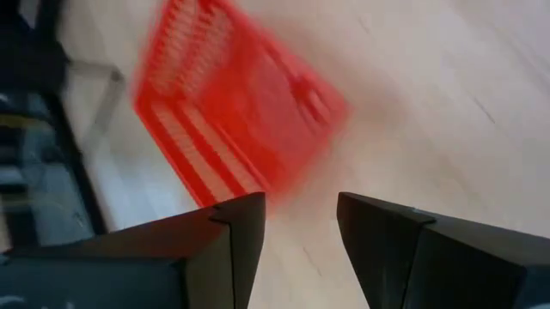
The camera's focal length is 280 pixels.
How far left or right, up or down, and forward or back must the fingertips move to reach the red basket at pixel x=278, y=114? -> It needs 0.01 m to the left, 0.01 m up and 0.14 m forward.
